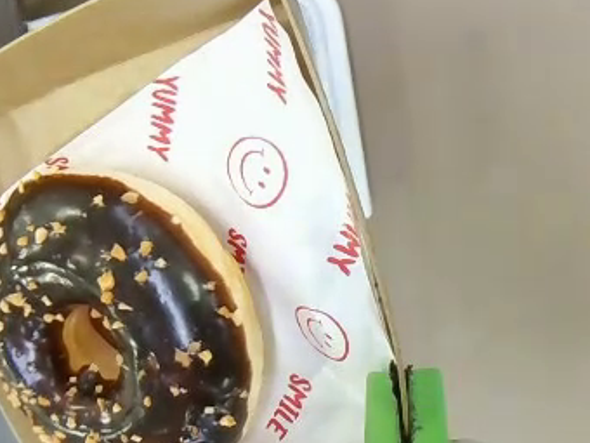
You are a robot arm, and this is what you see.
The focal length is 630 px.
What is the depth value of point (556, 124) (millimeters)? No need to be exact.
407mm.
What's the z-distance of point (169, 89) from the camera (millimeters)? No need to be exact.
156mm.
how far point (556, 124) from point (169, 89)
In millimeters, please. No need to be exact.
330mm.
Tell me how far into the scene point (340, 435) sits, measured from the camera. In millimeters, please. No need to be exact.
161mm.
